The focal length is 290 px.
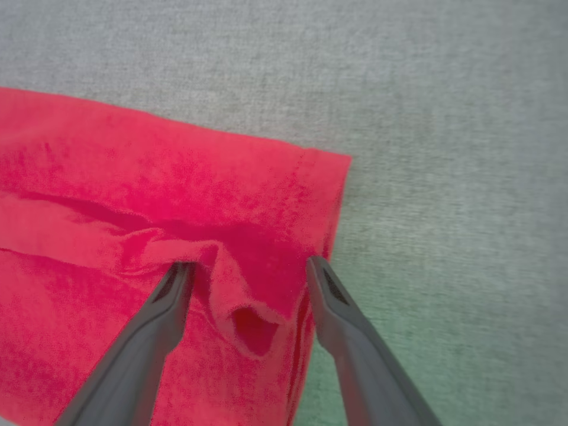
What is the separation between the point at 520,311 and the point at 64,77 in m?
0.230

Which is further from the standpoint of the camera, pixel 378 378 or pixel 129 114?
pixel 129 114

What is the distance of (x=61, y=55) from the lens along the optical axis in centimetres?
14.0

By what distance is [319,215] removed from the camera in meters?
0.111

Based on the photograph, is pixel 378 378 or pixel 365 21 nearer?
pixel 378 378

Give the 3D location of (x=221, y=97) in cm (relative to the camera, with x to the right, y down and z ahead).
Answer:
(-2.9, -5.4, 13.3)

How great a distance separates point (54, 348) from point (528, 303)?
0.190 m

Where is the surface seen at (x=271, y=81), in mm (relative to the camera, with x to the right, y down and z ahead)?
(-6, -61, 134)

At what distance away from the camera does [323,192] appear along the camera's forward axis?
0.111 metres

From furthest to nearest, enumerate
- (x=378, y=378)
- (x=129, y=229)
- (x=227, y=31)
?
(x=227, y=31) → (x=129, y=229) → (x=378, y=378)

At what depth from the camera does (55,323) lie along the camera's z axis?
0.371 ft

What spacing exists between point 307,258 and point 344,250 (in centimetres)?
2.6

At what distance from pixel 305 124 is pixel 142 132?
7.2cm

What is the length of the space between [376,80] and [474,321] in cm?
10.5

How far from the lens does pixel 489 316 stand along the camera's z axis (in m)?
0.116

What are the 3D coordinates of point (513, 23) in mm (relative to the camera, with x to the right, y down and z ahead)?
(105, -87, 141)

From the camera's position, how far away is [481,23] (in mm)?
141

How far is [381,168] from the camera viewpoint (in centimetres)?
12.6

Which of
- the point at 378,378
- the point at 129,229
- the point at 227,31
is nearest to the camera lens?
the point at 378,378

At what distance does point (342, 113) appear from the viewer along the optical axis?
131 mm

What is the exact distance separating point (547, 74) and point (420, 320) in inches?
4.76

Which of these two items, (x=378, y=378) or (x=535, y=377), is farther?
(x=535, y=377)

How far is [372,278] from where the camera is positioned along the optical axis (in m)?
0.119
